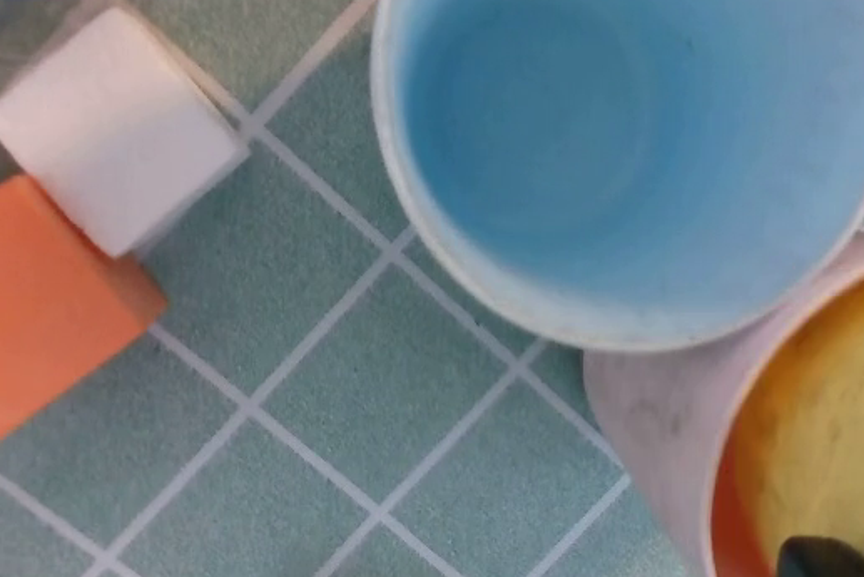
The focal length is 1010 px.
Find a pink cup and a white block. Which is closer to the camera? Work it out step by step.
Pink cup: at (659, 408), depth ≈ 16.8 cm
White block: at (116, 124), depth ≈ 19.0 cm
Comparison: 16.8 < 19.0
Answer: pink cup
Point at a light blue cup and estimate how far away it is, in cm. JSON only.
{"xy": [634, 134], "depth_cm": 22.2}
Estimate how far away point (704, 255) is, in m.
0.162
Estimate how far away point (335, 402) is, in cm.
23.6
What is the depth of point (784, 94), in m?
0.157
